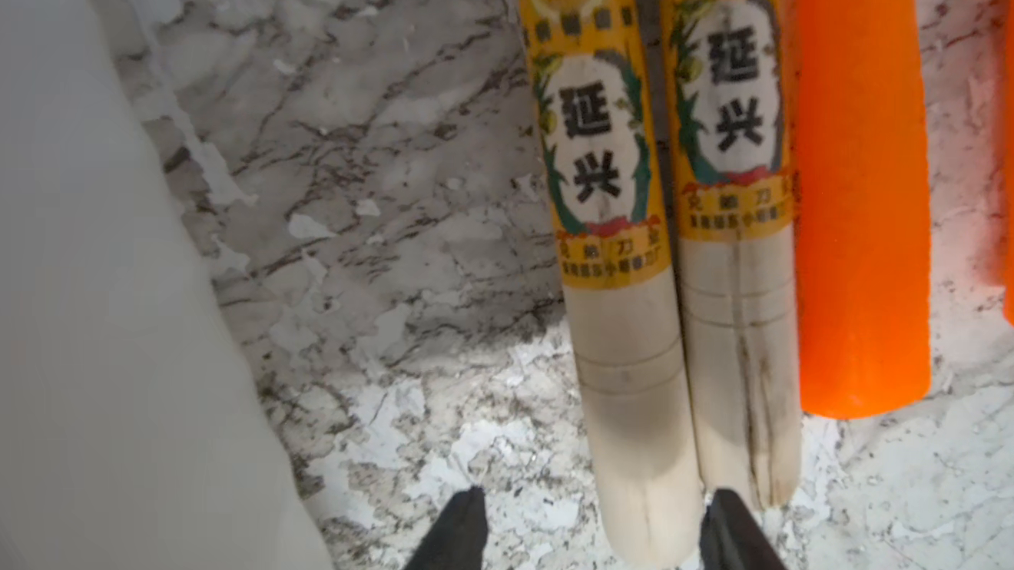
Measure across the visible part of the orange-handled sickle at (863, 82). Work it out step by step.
Real size ≈ 2.5 cm
Edge pixels: (798, 84), (921, 82)
Apparent size = √((921 - 798)² + (84 - 82)²) = 123 px
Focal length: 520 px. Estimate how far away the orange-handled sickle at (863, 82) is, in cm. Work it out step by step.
Depth = focal length · real size / apparent size = 520 · 2.5 / 123 = 10.6 cm
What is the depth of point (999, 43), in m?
0.12
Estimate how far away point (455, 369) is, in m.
0.13
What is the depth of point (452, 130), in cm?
11.3
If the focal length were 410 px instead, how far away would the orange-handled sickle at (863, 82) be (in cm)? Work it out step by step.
Depth = focal length · real size / apparent size = 410 · 2.5 / 123 = 8.3 cm
